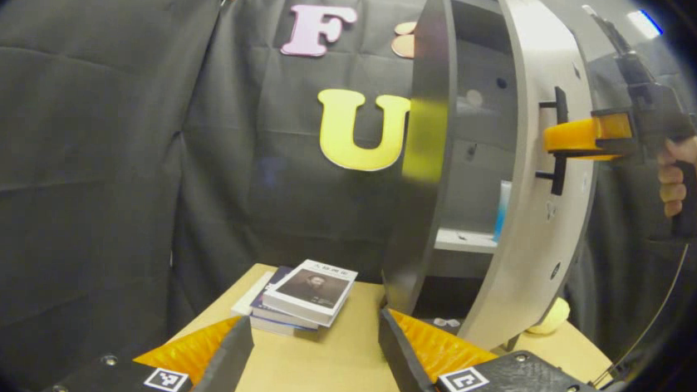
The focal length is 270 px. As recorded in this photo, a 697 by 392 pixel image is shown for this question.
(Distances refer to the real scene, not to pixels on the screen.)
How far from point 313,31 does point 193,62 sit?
0.536 metres

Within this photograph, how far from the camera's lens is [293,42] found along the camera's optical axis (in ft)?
3.085

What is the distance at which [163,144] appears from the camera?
75.5cm

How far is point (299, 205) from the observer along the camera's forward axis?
971 mm

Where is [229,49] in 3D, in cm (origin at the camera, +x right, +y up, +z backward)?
(-48.1, 71.4, -88.4)

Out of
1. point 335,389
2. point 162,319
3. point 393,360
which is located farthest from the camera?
point 162,319

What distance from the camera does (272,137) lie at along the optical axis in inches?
37.17

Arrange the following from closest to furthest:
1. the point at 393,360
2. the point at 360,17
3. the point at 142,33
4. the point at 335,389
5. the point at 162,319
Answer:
1. the point at 393,360
2. the point at 335,389
3. the point at 142,33
4. the point at 162,319
5. the point at 360,17

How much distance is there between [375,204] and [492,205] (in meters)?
0.419

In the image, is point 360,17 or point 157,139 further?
point 360,17

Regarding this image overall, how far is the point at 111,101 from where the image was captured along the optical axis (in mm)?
509

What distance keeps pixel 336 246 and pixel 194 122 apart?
0.783m

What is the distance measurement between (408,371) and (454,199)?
2.392ft

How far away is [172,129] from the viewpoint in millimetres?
790

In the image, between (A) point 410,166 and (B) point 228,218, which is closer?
(A) point 410,166

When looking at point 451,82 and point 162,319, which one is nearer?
point 451,82

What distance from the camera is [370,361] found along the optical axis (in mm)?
517

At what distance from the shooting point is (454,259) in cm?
78.7

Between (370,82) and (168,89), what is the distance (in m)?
0.782

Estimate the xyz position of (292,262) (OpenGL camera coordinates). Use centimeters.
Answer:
(-21.8, -29.7, -99.8)

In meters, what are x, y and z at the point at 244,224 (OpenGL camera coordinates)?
(-0.397, -0.127, -0.959)

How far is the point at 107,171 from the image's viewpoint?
1.774 ft

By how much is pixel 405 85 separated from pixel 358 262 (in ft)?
2.681
